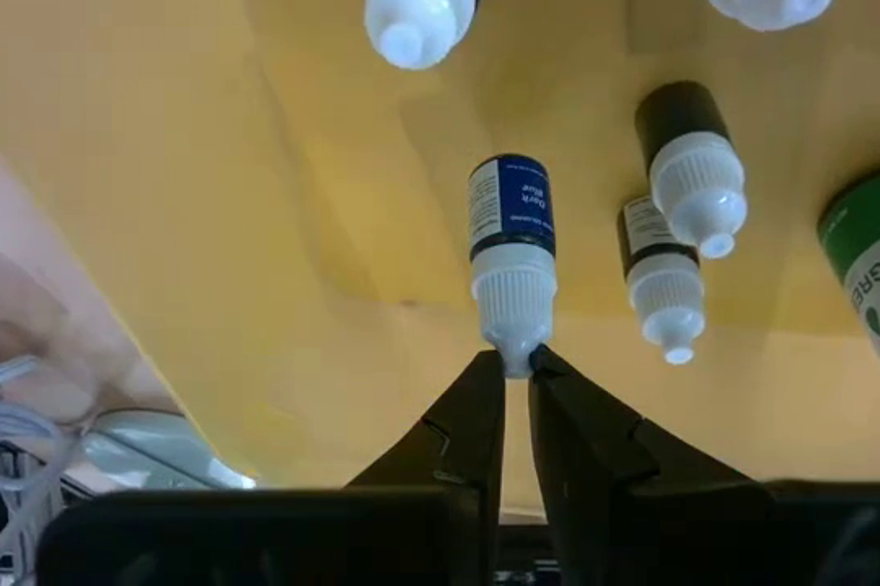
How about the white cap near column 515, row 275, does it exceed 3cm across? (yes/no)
No.
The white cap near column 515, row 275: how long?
About 2.6cm, I think.
